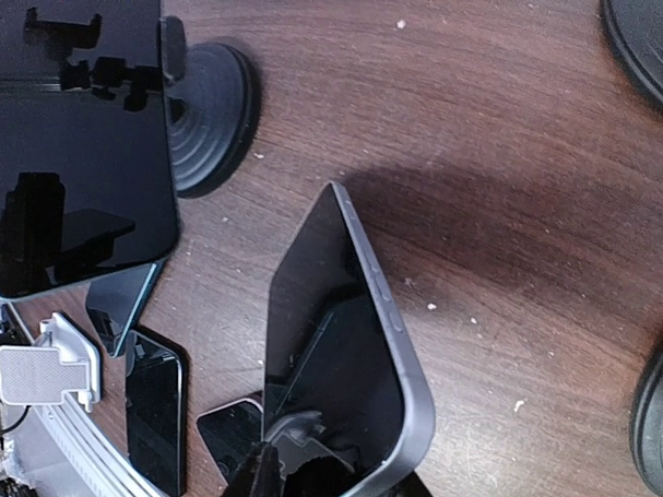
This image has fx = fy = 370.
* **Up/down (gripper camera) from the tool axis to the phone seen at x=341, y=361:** up
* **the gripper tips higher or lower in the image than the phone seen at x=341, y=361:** lower
